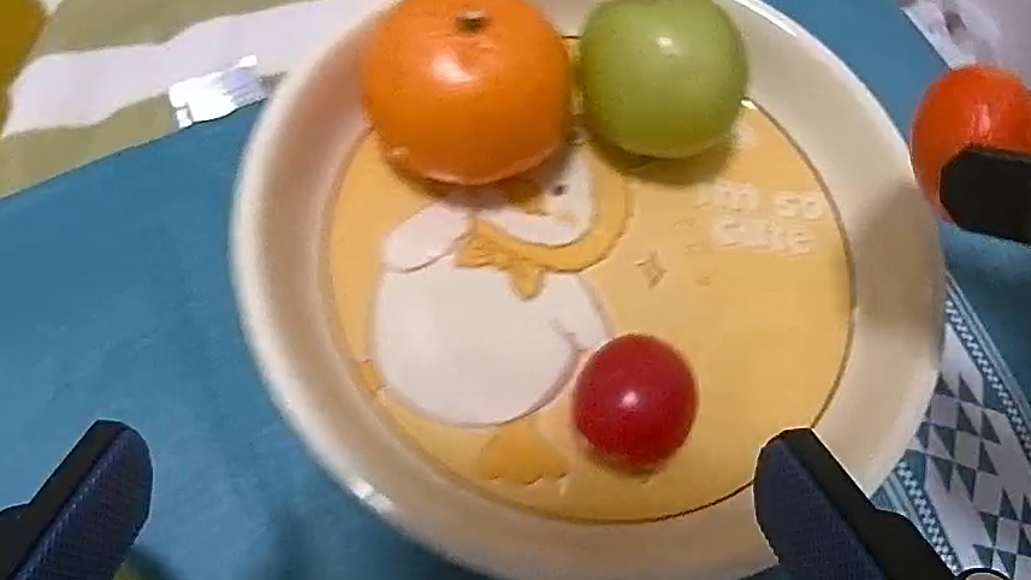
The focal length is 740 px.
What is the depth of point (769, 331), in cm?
20.3
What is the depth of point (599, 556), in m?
0.152
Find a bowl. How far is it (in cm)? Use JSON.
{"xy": [424, 329], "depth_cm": 20.1}
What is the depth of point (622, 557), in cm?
15.0
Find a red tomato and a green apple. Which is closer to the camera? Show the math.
Red tomato: at (630, 389), depth ≈ 16.7 cm
Green apple: at (664, 63), depth ≈ 19.8 cm
Comparison: 16.7 < 19.8
Answer: red tomato
